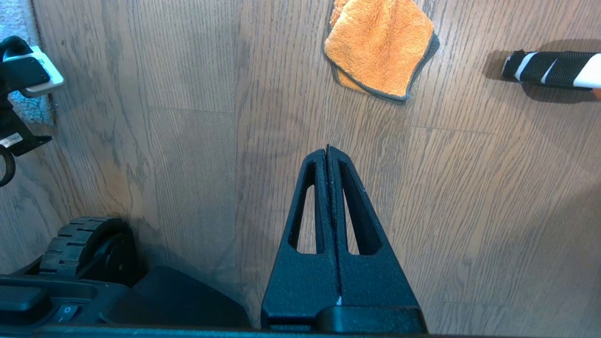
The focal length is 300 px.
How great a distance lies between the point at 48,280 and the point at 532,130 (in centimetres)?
66.1

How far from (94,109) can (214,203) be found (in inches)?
8.96

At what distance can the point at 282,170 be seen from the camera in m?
0.467

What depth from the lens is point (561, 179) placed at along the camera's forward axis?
45.3cm

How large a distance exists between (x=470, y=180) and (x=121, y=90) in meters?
0.538

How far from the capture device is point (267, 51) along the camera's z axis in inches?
16.00

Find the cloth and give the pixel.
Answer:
(380, 47)

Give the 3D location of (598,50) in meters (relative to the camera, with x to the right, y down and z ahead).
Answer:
(0.386, -0.154, 0.384)

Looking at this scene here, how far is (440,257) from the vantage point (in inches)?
20.16

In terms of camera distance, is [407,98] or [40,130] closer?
[407,98]

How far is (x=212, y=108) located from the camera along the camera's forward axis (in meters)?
0.440

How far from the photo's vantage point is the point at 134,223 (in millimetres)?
520

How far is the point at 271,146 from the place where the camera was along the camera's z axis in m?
0.454

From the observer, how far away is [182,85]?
1.412 ft

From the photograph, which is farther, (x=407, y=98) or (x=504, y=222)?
(x=504, y=222)

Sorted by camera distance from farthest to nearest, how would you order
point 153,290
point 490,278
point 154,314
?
point 490,278
point 153,290
point 154,314

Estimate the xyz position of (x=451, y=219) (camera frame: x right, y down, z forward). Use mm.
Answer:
(246, 80, 484)

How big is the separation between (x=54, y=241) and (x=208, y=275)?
0.781 feet
